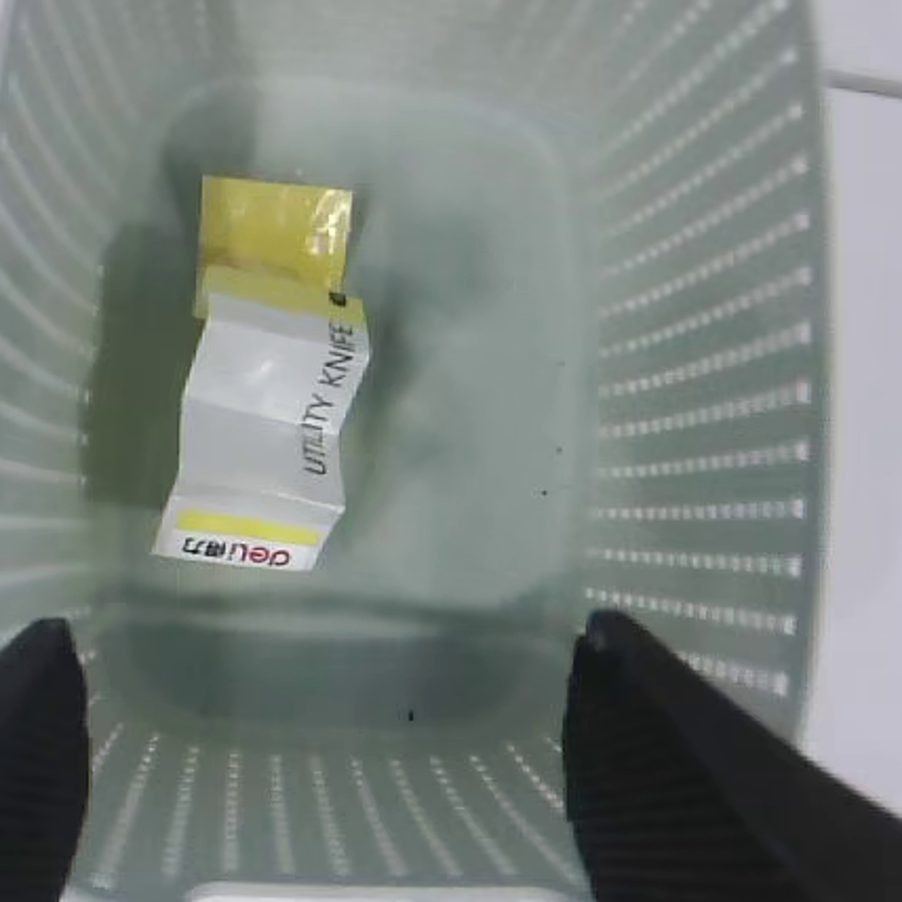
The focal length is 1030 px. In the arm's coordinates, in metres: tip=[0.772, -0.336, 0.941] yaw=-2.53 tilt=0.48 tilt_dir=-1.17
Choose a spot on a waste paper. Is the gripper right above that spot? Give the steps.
Waste paper: pixel (264, 426)
Where the gripper would land: (259, 561)
Error right in the image: about 0.000 m
Error up in the image: about 0.030 m
Image right, in the arm's axes = (cos(yaw), sin(yaw)) = (cos(-2.53), sin(-2.53)) = (-0.819, -0.574)
Image up, in the arm's axes = (-sin(yaw), cos(yaw)) = (0.574, -0.819)
Move = error right * image right + error up * image up = 0.000 * (-0.819, -0.574) + 0.030 * (0.574, -0.819) = (0.017, -0.025) m
New position = tip + move = (0.772, -0.336) + (0.017, -0.025) = (0.789, -0.361) m
Length of the move = sqrt(0.017^2 + (-0.025)^2) = 0.030 m
Lined up (within 0.02 m)? 0.030 >= 0.02, so no
